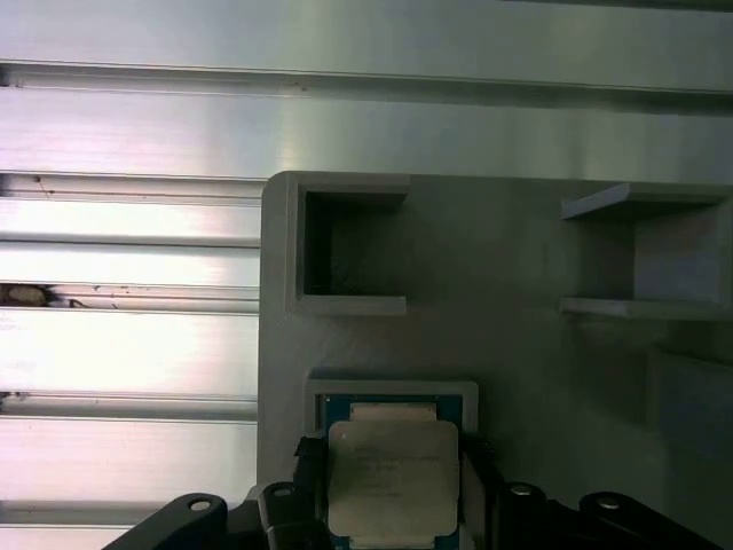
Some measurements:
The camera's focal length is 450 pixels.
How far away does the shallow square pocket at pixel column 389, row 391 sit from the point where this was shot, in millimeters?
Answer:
148 millimeters
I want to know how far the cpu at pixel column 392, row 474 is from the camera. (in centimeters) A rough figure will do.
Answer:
14 centimeters
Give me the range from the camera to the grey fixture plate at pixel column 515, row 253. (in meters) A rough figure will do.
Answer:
0.16 meters
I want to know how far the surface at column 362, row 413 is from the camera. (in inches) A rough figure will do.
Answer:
6 inches
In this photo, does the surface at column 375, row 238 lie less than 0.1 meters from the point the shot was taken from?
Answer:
no
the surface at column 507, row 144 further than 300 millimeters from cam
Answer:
no
